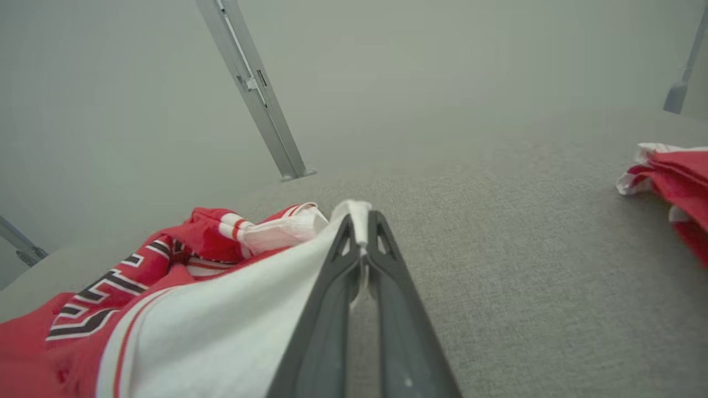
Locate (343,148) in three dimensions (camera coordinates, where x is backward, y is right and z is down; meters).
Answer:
(-0.707, -0.025, -0.127)

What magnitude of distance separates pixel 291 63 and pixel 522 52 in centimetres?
49.9

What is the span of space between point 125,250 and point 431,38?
0.658m

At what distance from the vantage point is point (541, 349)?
0.150 m

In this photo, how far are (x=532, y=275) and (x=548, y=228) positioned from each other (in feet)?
0.165

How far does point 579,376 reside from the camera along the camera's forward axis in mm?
136

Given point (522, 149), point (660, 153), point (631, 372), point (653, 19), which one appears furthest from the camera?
point (653, 19)

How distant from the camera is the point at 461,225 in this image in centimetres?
23.7

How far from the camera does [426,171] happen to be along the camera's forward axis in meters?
0.328

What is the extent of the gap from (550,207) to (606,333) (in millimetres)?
109

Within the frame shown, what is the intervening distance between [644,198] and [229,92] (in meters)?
0.720

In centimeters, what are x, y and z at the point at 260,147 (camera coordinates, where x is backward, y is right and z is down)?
(-71.5, -24.2, -13.0)

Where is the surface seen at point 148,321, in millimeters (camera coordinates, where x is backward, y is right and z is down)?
(-120, -92, 56)

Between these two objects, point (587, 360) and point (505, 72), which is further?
point (505, 72)

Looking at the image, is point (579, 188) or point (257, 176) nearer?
point (579, 188)

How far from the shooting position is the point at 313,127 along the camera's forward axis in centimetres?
68.0

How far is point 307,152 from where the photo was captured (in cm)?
71.9

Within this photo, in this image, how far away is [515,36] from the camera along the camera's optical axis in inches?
22.09

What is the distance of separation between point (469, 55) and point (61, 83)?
949 mm

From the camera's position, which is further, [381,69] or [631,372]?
[381,69]

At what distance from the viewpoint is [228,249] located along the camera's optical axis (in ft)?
0.703

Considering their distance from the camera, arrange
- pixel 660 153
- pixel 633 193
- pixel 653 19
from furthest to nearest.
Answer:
1. pixel 653 19
2. pixel 633 193
3. pixel 660 153

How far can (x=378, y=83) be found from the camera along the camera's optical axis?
0.619 metres
